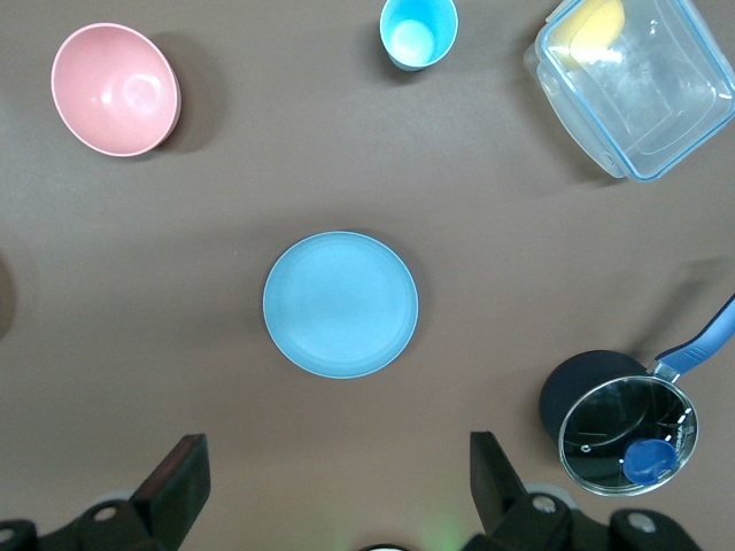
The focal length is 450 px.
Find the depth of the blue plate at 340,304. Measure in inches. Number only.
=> 23.3
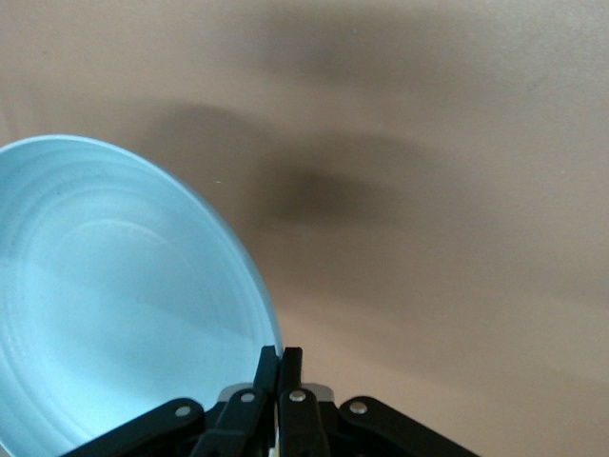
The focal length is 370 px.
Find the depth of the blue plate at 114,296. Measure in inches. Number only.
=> 7.9
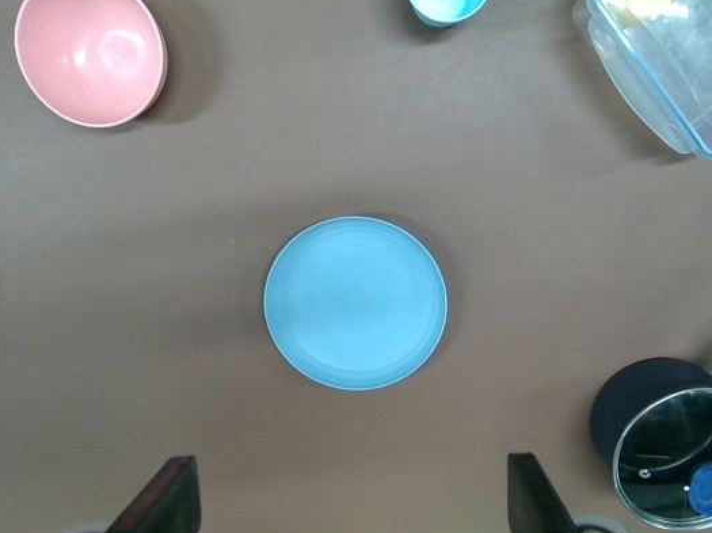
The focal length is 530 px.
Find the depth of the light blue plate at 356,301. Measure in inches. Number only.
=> 23.4
